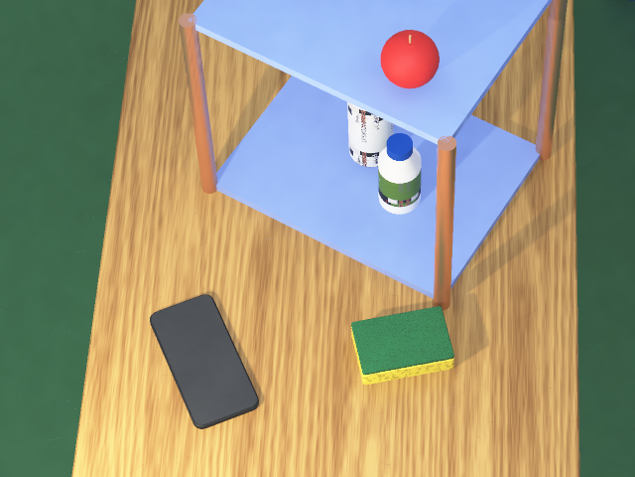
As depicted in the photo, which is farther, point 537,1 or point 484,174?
point 484,174

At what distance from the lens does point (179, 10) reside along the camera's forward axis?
261.1 centimetres

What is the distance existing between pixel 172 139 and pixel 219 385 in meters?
0.351

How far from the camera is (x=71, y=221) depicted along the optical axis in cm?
355.7

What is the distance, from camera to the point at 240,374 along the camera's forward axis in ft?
7.584

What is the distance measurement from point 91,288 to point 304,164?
1.095 meters

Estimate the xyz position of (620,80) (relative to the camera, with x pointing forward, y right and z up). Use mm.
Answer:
(3681, 539, 280)

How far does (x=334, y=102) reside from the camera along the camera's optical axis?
8.237 feet

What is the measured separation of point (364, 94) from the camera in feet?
7.016

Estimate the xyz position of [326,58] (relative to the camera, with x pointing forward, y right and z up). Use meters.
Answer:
(2.166, 0.010, 0.189)

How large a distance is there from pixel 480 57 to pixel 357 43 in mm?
130

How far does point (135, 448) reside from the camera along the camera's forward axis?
2274 millimetres

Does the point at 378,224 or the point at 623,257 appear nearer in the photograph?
the point at 378,224

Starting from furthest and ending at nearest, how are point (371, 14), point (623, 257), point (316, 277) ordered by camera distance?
1. point (623, 257)
2. point (316, 277)
3. point (371, 14)

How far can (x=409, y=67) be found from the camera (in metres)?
2.098

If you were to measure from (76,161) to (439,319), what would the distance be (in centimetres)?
143.9

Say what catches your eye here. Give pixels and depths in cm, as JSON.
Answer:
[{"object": "sponge", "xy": [402, 345], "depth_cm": 230.1}]

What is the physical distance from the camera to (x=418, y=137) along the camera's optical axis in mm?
2478
